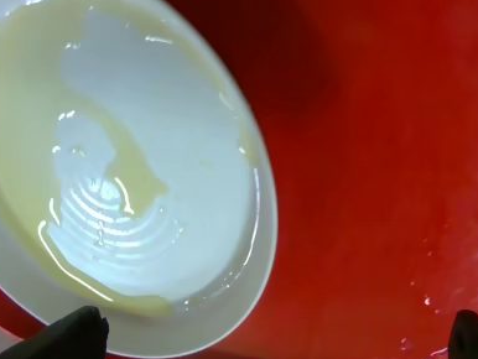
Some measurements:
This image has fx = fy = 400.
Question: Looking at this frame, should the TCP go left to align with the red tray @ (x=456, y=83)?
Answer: nope

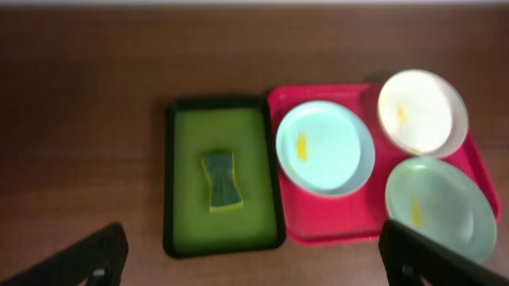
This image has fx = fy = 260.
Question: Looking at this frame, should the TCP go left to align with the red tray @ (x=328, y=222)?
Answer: nope

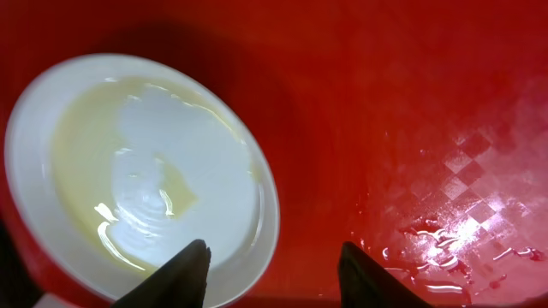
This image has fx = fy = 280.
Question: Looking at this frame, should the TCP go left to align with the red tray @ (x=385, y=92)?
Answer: nope

